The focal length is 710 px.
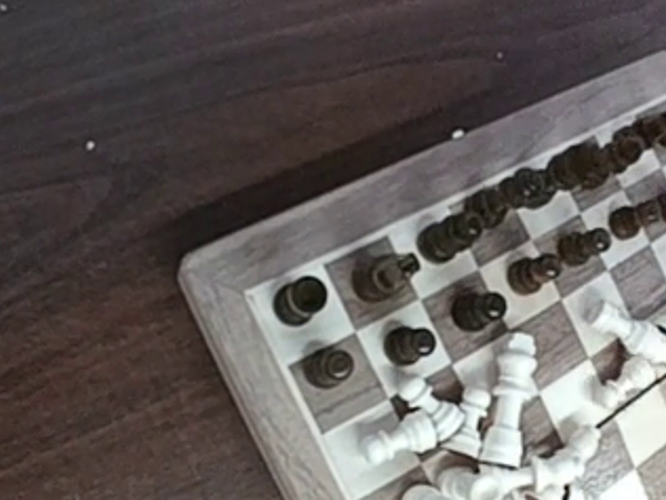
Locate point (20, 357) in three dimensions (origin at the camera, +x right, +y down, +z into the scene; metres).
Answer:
(-0.128, 0.045, 0.270)

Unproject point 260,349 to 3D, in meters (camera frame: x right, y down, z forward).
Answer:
(-0.028, 0.038, 0.270)

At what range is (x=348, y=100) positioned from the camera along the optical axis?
0.328 m

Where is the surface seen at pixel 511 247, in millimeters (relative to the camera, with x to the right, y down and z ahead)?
(78, -1, 306)

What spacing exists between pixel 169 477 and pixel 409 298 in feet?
0.404

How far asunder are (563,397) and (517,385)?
35 millimetres

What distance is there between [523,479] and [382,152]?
158 mm

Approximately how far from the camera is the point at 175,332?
0.945ft

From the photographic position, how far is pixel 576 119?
0.329 m

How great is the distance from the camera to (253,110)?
315 millimetres

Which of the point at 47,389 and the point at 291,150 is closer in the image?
the point at 47,389

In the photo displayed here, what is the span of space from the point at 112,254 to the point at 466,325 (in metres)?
0.150

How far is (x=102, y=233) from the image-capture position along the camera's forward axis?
0.288 metres

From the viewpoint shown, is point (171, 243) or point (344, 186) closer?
point (171, 243)

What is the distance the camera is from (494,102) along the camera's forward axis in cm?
34.8

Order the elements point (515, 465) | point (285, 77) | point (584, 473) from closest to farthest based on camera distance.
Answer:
point (515, 465), point (584, 473), point (285, 77)

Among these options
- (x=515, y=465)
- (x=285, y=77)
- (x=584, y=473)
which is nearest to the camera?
(x=515, y=465)

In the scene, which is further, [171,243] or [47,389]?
[171,243]

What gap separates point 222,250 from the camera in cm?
27.5

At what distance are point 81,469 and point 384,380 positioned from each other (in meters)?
0.128

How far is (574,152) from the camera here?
31.9cm

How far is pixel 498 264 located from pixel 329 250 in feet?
0.247

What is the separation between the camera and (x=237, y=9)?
0.324 metres
